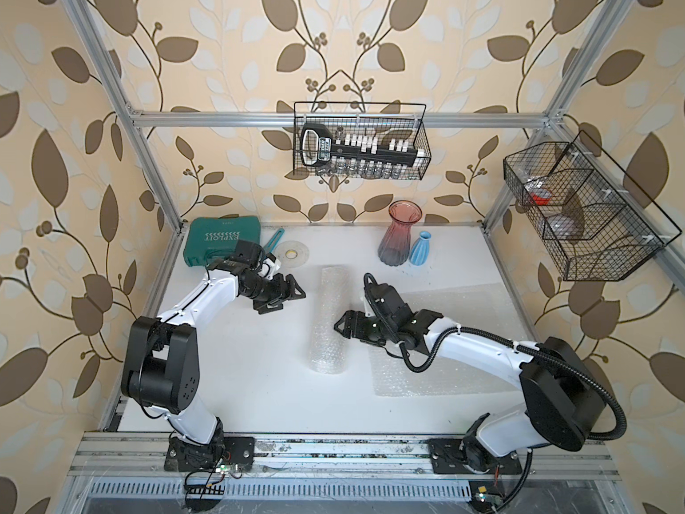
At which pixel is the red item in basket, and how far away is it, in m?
(539, 197), 0.821 m
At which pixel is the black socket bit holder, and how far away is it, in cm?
(351, 153), 85.2 cm
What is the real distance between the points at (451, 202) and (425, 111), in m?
0.411
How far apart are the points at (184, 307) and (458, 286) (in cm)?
86.9
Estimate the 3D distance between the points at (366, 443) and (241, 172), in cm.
87.0
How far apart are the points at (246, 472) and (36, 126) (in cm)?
84.8
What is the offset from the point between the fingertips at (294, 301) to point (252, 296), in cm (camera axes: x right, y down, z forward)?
-9.3, -2.5, -11.0
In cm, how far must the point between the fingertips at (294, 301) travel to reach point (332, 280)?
14.8
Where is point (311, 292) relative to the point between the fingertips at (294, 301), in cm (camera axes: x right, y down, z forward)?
4.5, -0.6, 15.2
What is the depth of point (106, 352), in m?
0.870
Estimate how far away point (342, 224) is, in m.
1.263
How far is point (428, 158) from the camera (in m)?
0.841
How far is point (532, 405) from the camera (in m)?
0.455
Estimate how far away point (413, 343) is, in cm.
62.8
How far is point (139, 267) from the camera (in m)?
1.017
